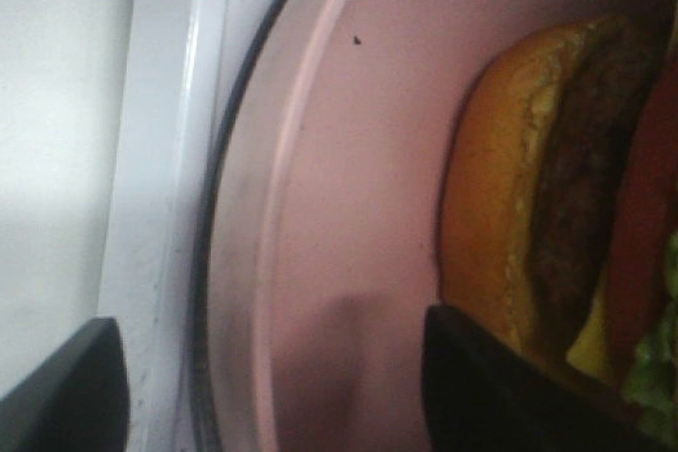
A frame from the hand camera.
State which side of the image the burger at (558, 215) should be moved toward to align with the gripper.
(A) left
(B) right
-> (A)
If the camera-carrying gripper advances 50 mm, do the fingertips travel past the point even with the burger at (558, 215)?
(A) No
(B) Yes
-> (B)
